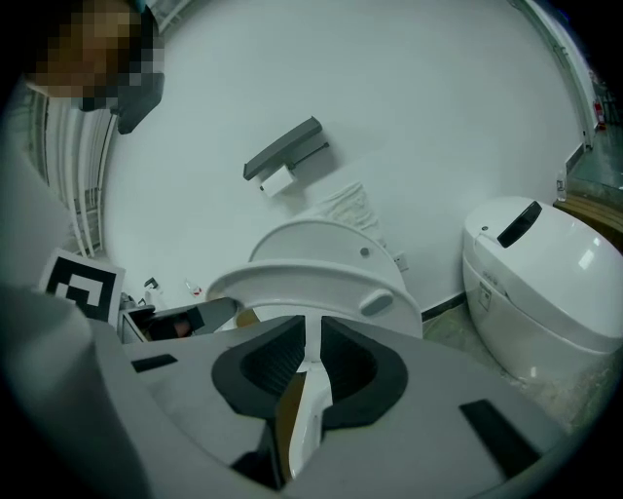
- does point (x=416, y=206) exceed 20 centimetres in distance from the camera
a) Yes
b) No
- a
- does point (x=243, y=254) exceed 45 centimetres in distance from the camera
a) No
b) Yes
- b
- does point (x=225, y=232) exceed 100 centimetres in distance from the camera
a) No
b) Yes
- a
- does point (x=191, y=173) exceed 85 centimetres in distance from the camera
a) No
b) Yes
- a
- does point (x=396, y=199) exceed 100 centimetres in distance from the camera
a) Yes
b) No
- b
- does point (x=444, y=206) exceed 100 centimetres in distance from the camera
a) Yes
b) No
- b
